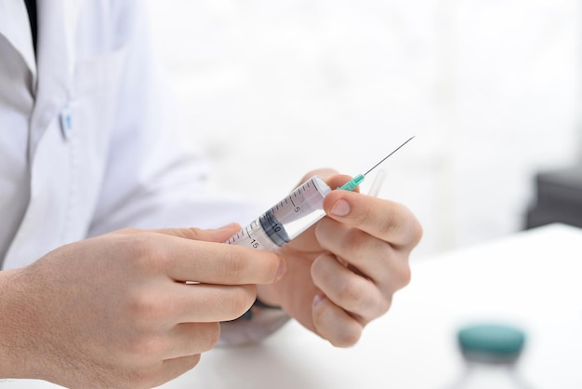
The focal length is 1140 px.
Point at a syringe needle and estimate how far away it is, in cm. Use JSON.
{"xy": [363, 176], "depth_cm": 70.3}
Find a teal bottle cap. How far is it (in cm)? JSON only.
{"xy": [491, 342], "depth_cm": 58.6}
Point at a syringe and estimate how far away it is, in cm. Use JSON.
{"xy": [293, 213], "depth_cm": 68.1}
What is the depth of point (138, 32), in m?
0.97
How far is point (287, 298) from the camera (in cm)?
79.7
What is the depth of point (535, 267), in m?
0.94
